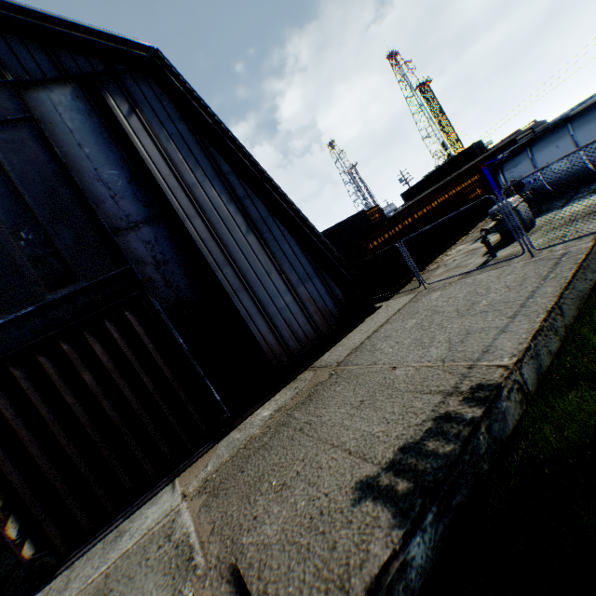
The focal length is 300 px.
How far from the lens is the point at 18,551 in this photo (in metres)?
5.80

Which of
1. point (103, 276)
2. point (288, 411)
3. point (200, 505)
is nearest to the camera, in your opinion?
point (200, 505)

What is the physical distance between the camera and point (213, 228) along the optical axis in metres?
9.20

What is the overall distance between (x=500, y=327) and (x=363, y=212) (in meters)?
32.2

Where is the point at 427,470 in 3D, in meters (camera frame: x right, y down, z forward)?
(1.40, 1.86, 3.21)

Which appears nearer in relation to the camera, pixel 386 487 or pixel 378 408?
pixel 386 487

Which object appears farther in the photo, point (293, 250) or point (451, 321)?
point (293, 250)

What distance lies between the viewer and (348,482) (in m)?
3.71

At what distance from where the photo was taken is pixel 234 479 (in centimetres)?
544

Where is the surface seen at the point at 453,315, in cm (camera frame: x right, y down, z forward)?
(345, 38, 663)

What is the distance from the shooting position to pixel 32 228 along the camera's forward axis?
23.5 ft

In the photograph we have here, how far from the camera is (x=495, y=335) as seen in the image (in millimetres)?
4883

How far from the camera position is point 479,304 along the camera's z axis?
639 centimetres

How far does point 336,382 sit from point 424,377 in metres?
2.36

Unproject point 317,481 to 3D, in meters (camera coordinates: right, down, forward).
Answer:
(0.26, 2.51, 4.07)

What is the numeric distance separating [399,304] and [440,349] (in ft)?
14.9

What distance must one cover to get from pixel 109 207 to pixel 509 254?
12280 millimetres

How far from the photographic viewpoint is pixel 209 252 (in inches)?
353

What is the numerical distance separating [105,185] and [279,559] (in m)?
9.14

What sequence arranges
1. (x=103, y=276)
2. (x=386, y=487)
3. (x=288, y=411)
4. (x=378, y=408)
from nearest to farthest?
(x=386, y=487)
(x=378, y=408)
(x=288, y=411)
(x=103, y=276)

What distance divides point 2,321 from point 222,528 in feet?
20.8

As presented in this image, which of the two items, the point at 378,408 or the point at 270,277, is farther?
the point at 270,277

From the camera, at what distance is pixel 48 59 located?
8.19m
